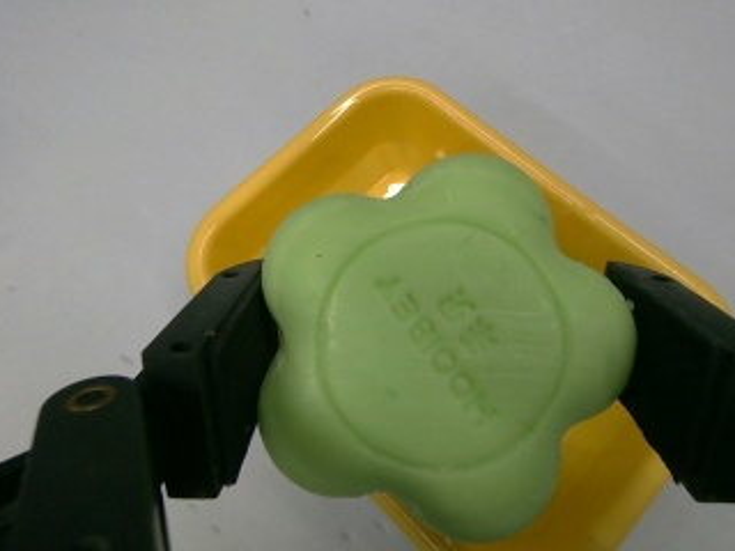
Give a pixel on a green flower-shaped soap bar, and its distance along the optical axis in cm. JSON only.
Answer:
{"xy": [442, 350], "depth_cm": 6.8}

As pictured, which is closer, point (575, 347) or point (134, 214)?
point (575, 347)

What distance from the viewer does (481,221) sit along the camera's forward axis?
7.0 centimetres

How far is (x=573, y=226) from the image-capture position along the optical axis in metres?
0.133

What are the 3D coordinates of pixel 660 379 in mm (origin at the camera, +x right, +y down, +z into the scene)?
(46, 16, 76)

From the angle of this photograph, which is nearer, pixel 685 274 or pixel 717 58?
pixel 685 274

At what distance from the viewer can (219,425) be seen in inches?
2.74

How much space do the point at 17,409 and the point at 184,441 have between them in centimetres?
13.3

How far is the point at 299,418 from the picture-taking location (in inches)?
2.78

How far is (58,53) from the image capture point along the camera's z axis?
8.61 inches

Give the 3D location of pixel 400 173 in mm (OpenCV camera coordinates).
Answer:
(11, -35, 169)

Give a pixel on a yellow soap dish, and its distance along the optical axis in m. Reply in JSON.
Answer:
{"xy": [368, 127], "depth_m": 0.157}

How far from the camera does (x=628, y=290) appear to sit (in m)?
0.084

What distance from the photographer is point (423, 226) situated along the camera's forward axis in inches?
2.78

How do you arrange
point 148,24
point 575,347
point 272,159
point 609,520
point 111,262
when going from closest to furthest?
point 575,347, point 609,520, point 272,159, point 111,262, point 148,24

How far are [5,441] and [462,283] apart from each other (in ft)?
0.545

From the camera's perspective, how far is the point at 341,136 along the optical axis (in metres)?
0.153

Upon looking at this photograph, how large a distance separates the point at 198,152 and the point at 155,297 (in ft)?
0.190

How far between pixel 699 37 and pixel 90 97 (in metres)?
0.244
